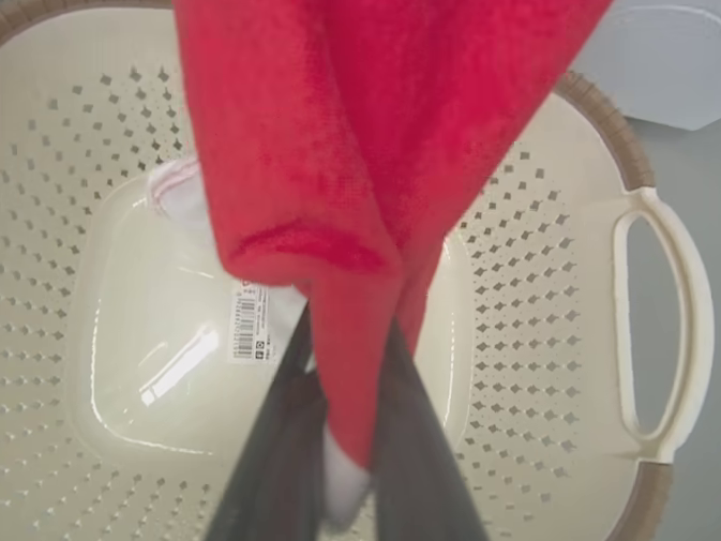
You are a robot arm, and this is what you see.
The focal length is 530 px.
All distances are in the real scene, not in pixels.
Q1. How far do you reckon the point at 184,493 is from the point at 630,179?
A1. 28.3 cm

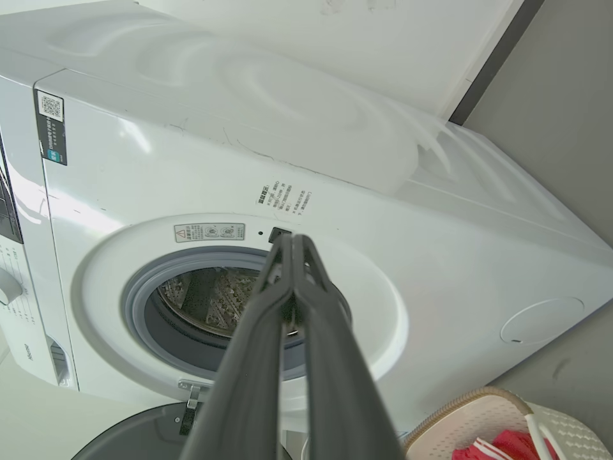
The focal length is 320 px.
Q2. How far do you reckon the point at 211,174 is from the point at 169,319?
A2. 38.5 cm

